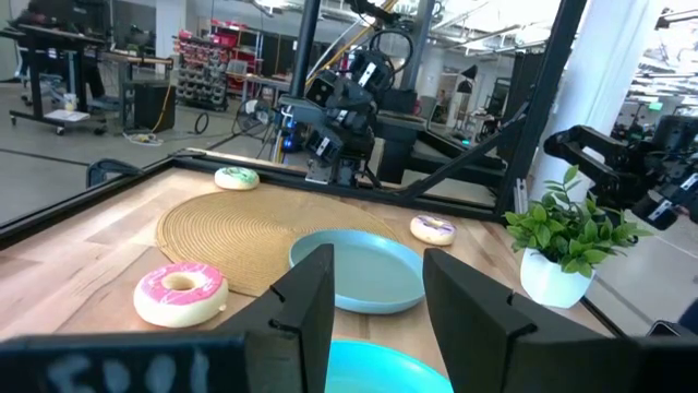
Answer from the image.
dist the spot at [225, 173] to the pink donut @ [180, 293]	38 cm
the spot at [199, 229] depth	51 cm
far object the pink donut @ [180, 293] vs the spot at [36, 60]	the spot at [36, 60]
